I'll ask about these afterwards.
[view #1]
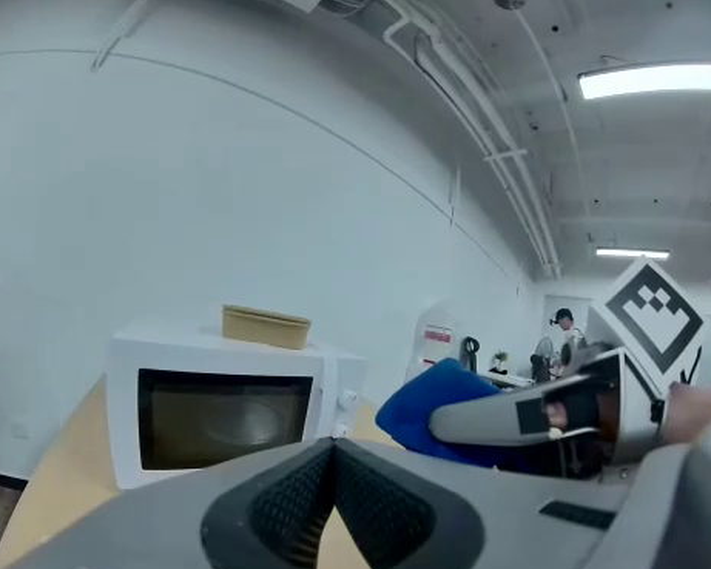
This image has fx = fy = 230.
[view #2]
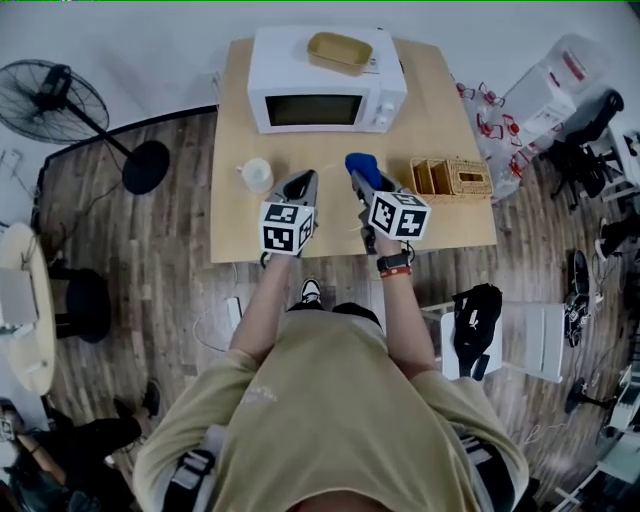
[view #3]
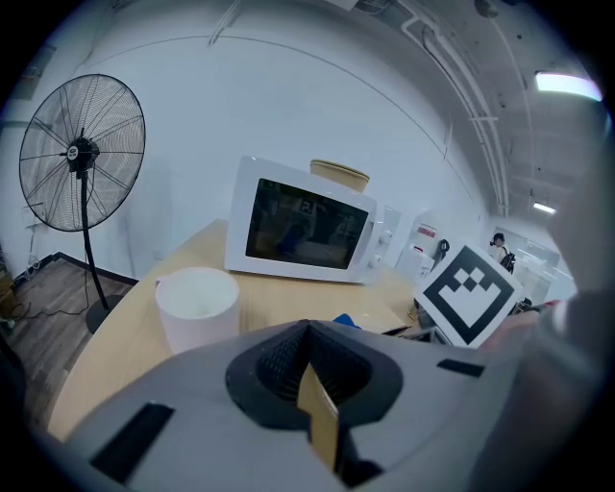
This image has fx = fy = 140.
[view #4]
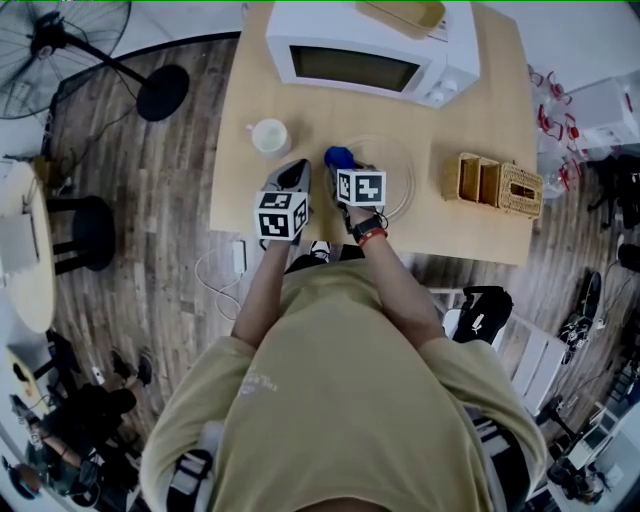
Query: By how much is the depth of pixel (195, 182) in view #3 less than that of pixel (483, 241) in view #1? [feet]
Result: 6.0 feet
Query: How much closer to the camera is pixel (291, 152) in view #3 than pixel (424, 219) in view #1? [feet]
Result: 3.3 feet
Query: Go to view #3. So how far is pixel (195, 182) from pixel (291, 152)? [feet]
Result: about 2.2 feet
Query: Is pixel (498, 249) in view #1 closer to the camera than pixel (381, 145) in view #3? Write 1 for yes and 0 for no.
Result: 0
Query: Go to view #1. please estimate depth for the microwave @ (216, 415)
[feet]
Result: about 0.9 feet
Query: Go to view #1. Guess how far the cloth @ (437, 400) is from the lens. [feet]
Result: about 0.5 feet
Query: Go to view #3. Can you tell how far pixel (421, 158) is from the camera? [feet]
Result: about 3.8 feet
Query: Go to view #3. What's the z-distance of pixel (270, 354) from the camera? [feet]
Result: about 0.2 feet
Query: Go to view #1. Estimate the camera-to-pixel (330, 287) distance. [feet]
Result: about 4.2 feet
